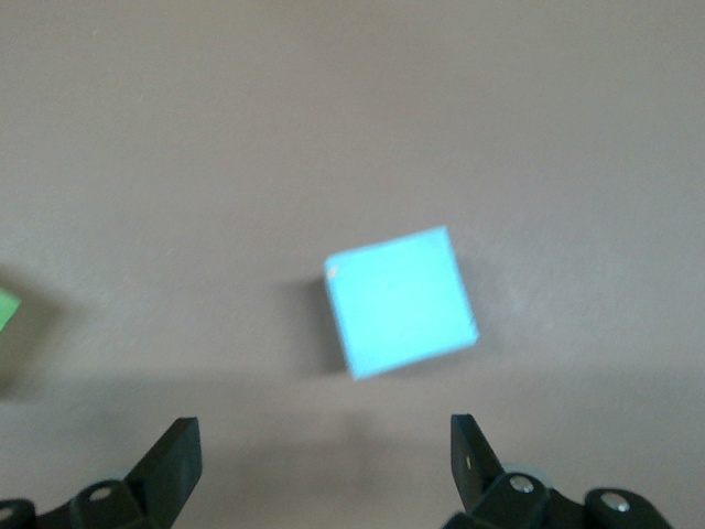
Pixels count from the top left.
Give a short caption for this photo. Blue block below an open gripper
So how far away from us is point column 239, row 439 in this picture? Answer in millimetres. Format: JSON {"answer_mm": 242}
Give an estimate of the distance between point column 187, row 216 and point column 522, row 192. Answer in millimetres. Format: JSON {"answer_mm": 214}
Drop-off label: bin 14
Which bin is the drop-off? Bin 14
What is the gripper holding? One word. Nothing
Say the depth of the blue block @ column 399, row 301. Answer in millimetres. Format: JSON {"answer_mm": 207}
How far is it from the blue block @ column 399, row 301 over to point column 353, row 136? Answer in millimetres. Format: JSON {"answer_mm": 126}
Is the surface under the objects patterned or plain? It is a plain greyish surface with no printed pattern.
